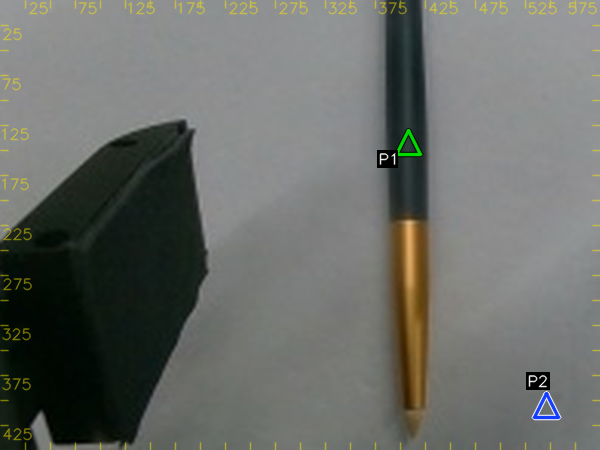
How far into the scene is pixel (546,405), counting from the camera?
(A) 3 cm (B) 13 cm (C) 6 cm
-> (B) 13 cm
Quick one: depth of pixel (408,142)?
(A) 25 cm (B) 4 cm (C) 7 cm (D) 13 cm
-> (D) 13 cm
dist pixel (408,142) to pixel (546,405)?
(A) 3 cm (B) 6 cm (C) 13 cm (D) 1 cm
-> (B) 6 cm
